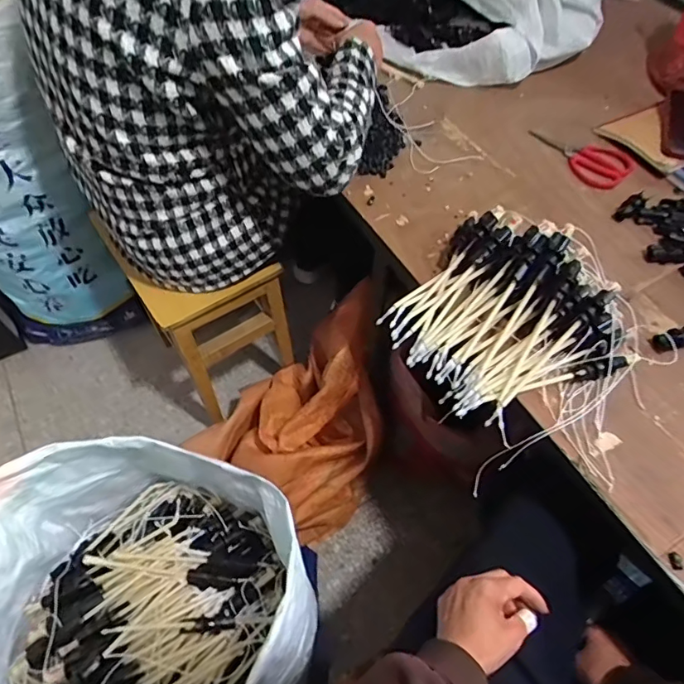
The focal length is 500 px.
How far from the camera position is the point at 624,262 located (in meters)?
0.68

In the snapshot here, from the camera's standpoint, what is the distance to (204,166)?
0.69m

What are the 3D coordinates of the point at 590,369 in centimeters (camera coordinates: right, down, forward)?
(27.3, 3.1, 55.3)

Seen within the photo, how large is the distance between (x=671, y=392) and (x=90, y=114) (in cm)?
74.3

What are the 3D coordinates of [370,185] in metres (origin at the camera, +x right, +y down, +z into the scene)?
(0.042, -0.231, 0.741)

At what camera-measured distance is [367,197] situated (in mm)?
725

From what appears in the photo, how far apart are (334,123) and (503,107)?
0.40 meters

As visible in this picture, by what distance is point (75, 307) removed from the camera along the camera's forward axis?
1144 millimetres

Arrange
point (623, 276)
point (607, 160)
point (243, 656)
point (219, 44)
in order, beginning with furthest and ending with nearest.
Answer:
point (607, 160), point (623, 276), point (243, 656), point (219, 44)

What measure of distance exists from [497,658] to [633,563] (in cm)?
16.0

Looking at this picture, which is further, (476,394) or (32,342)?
(32,342)

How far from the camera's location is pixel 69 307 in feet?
3.73

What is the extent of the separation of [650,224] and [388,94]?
47.0 cm

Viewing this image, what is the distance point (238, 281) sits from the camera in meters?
0.87

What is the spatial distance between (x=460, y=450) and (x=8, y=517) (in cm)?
64.2

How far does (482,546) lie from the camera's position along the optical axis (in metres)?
0.68

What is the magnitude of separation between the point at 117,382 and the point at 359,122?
94.3 centimetres

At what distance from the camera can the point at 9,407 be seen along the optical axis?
4.066 feet

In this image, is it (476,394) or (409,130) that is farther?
(409,130)

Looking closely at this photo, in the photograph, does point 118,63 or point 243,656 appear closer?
point 118,63

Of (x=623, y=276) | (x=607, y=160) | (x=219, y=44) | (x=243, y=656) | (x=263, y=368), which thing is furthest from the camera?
(x=263, y=368)

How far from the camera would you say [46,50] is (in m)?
0.58

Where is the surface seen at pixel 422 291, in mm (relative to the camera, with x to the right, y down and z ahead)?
(96, -61, 596)
